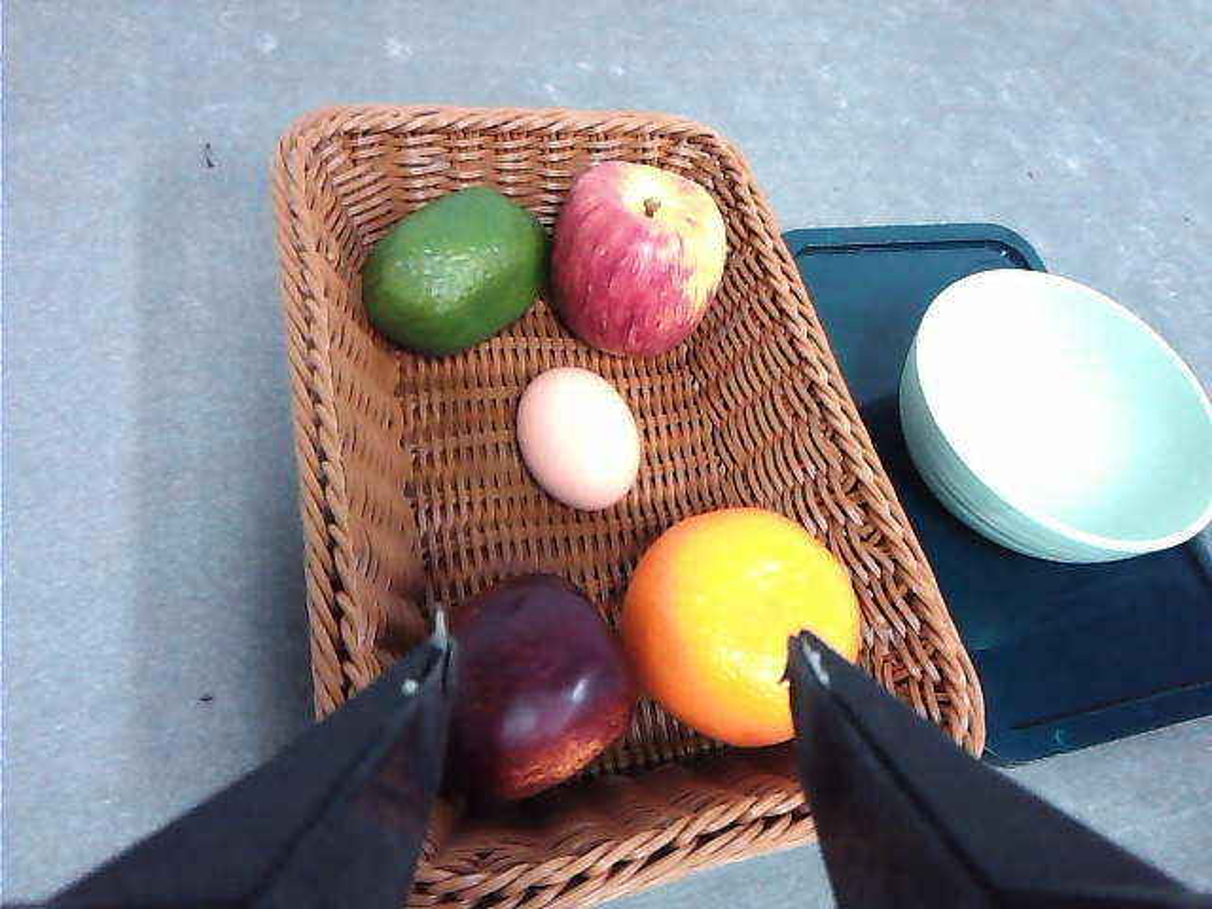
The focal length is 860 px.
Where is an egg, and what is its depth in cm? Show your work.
Location: (578, 436)
Edges: (578, 368), (578, 508)
Apparent size = 508 − 368 = 140 px
Physical size ≈ 5.4 cm
Distance from the camera = focal length × physical size / apparent size = 860 × 5.4 / 140 = 33.2 cm
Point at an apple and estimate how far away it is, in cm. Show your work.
Location: (641, 247)
Edges: (623, 352), (652, 167)
Apparent size = √((652 − 623)² + (352 − 167)²) = 187 px
Physical size ≈ 7.5 cm
Distance from the camera = focal length × physical size / apparent size = 860 × 7.5 / 187 = 34.5 cm
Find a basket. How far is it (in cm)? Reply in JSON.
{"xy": [427, 510], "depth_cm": 32.4}
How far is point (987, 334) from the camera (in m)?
0.409
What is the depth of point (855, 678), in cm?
11.0
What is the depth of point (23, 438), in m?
0.316
